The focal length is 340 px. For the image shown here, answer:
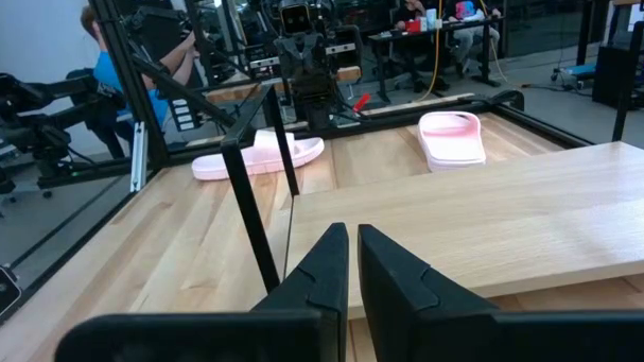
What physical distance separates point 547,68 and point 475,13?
111.5 cm

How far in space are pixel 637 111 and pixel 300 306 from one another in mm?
3684

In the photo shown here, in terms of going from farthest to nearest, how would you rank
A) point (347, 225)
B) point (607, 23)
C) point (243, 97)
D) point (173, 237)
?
point (607, 23) > point (243, 97) > point (173, 237) > point (347, 225)

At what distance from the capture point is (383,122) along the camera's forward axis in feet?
2.45

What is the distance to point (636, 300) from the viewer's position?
0.26m

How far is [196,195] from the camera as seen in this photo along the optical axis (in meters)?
0.60

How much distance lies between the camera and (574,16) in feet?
14.00

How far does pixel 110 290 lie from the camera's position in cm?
39.2

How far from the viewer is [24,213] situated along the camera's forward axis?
9.740 ft

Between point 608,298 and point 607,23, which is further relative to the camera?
point 607,23

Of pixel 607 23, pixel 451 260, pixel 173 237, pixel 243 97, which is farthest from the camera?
pixel 607 23

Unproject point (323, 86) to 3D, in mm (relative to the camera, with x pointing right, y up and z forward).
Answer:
(3, 192, 704)

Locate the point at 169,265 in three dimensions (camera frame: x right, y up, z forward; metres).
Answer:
(-0.183, -0.102, 0.418)

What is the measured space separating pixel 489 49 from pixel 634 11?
1.57m

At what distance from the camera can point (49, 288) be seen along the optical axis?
41.7 centimetres

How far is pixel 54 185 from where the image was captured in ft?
2.54

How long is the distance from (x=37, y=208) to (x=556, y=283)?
3837 mm

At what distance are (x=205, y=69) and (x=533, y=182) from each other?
5.866 ft

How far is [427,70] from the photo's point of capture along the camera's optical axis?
4.55 metres

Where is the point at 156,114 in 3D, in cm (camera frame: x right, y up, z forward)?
(-34.9, 14.1, 73.3)

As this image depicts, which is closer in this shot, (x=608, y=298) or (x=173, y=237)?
(x=608, y=298)

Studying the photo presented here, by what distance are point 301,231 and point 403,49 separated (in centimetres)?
446.3
